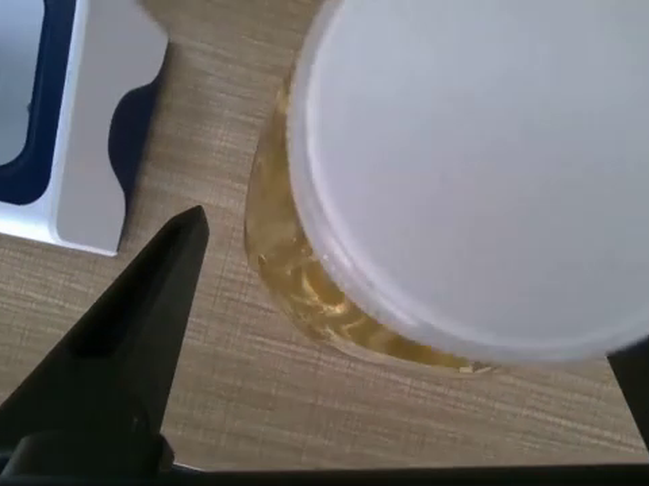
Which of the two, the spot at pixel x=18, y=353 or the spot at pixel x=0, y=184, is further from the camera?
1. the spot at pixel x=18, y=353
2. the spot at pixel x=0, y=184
1. the spot at pixel x=18, y=353
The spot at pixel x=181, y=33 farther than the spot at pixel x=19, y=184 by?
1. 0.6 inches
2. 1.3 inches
2. 1.3 inches
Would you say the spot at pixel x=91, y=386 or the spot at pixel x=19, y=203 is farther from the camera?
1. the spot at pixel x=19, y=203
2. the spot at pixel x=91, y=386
1. the spot at pixel x=19, y=203
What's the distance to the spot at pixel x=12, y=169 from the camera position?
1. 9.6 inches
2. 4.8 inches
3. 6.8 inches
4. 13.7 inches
3. 6.8 inches
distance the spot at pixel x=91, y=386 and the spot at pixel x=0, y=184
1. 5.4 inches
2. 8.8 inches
1. 5.4 inches
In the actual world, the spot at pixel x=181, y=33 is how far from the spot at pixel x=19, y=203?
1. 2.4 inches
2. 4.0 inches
2. 4.0 inches
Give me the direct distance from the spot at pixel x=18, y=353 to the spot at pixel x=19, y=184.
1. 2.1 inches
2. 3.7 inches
2. 3.7 inches
